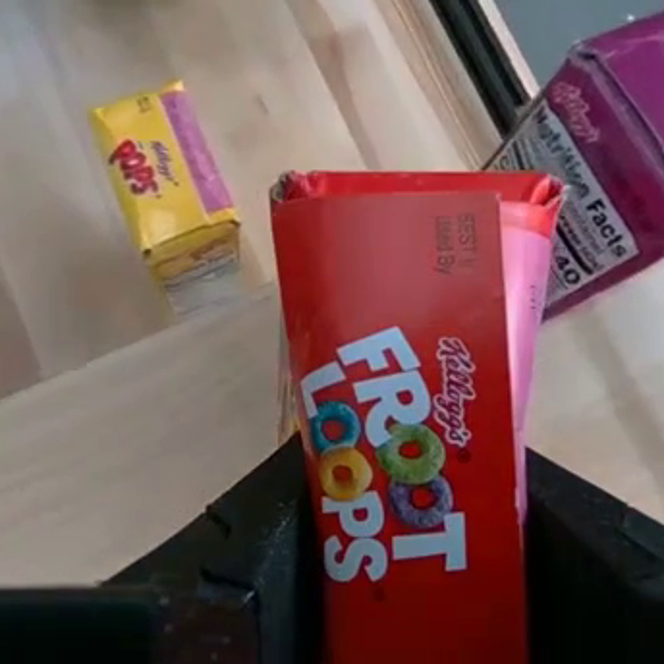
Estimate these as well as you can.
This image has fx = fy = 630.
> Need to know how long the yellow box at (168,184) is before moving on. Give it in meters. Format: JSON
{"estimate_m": 0.08}
